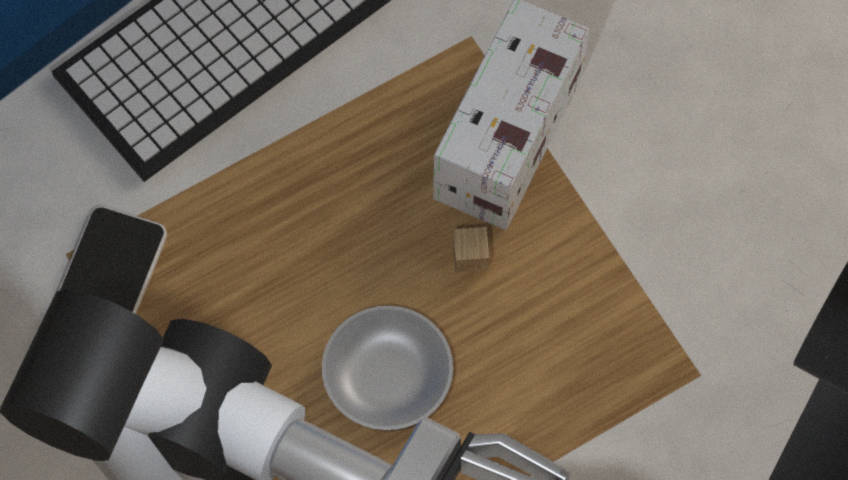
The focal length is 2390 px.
Q1. Is the bowl at x=387, y=367 less than 3 feet away from where the picture was taken? (yes/no)
A1. No

Q2. What's the as-the-crow-flies distance from the surface at x=762, y=334 to the box at x=510, y=113 (feet)? Reply in plain English.
A2. Just about 0.9 feet.

Q3. What's the camera's distance to the box at x=510, y=113 (feet)? Reply in plain English.
A3. It's about 6.4 feet away.

